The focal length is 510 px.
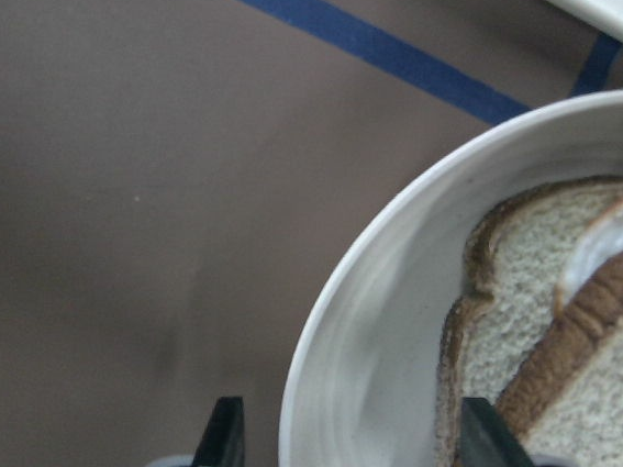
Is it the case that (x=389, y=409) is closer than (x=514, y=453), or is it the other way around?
(x=514, y=453)

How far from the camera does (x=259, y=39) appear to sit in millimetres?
144

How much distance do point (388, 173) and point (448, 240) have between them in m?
0.027

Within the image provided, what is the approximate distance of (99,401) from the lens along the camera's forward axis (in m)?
0.160

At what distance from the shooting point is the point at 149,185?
0.148 meters

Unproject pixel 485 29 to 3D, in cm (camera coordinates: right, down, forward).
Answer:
(5.1, -6.0, 15.1)

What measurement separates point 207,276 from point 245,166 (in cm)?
3.6

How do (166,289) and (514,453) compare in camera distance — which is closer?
(514,453)

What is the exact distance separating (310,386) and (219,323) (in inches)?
1.43

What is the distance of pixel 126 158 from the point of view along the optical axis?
0.146m

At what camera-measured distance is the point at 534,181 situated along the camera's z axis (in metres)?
0.150

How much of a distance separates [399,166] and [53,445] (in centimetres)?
14.1

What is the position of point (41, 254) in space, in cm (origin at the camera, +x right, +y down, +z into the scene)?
(-7.9, 0.6, 14.8)

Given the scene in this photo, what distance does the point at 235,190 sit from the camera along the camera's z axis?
0.152 meters

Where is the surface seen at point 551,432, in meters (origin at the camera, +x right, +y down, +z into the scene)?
(0.067, 0.056, 0.142)

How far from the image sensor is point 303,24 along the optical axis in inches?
5.68

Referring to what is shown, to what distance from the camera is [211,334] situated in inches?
6.32

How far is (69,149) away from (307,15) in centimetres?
7.7

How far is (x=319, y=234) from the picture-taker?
0.518 ft

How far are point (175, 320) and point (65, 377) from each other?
0.126ft
